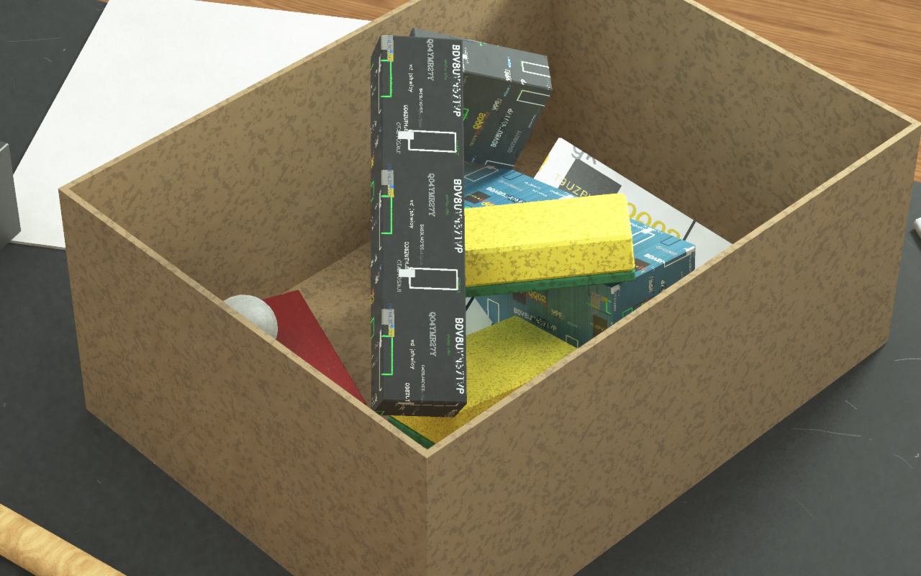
Of the spot at 424,209 and the spot at 643,32, which sits deeper in the scene?
the spot at 643,32
At what distance from the camera does the sponge at pixel 547,245 appear, in metres? No need to be exact.
1.3 m
Camera-to-box at pixel 417,227 range, in metres? No need to be exact.
1.3 m
